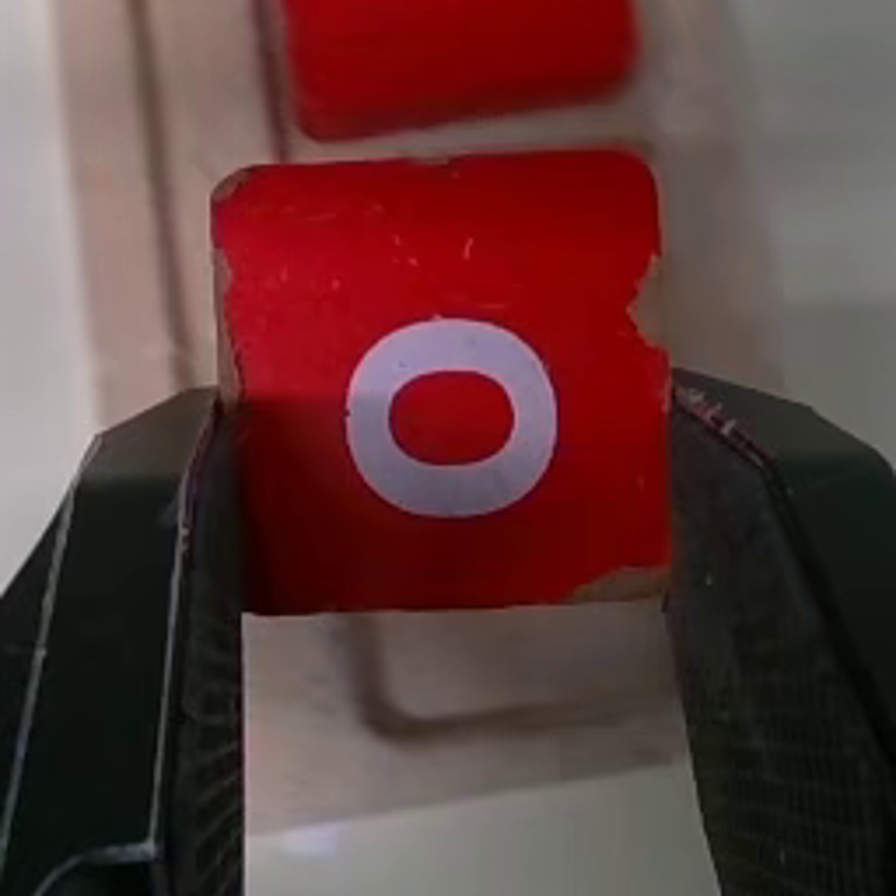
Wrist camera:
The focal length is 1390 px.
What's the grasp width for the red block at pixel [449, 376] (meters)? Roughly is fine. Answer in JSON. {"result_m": 0.03}
